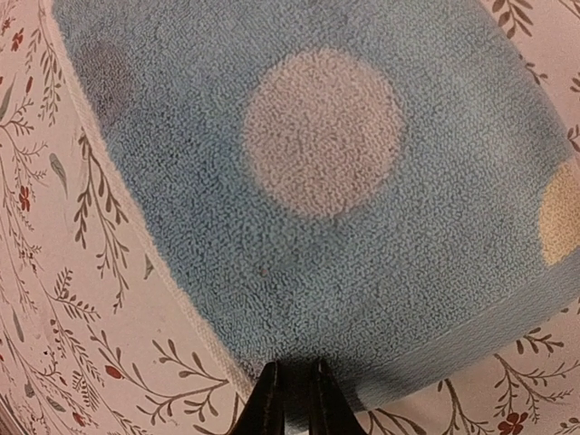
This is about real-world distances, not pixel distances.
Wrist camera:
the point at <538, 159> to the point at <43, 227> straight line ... 20 centimetres.
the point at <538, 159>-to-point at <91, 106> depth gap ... 3 centimetres.
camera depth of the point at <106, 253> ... 11 centimetres.
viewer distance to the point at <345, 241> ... 9 centimetres.
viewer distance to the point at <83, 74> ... 10 centimetres.
